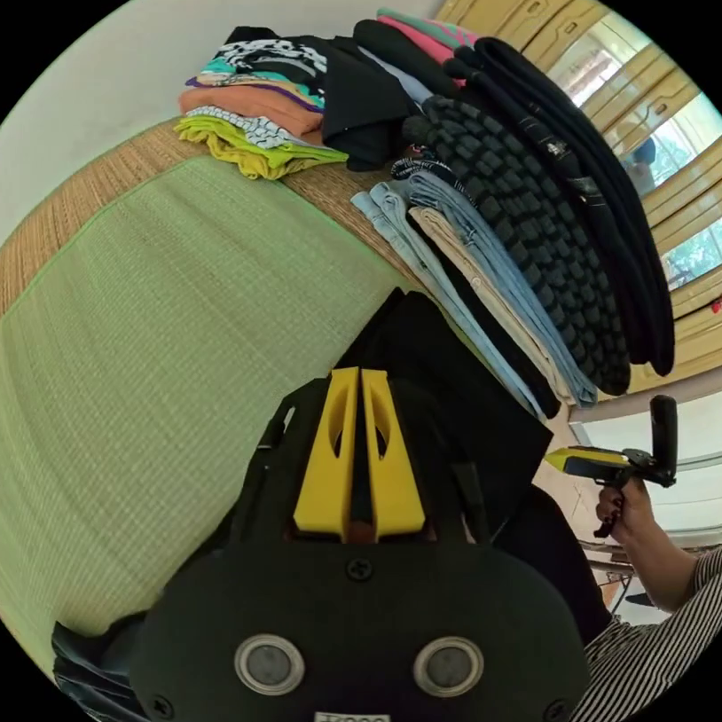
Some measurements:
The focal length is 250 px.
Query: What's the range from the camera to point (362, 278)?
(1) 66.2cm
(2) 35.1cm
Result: (2) 35.1cm
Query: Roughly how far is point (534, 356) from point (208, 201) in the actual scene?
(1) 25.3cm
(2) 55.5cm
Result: (2) 55.5cm
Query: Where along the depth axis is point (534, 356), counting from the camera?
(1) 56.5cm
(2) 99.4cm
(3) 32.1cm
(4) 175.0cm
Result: (3) 32.1cm
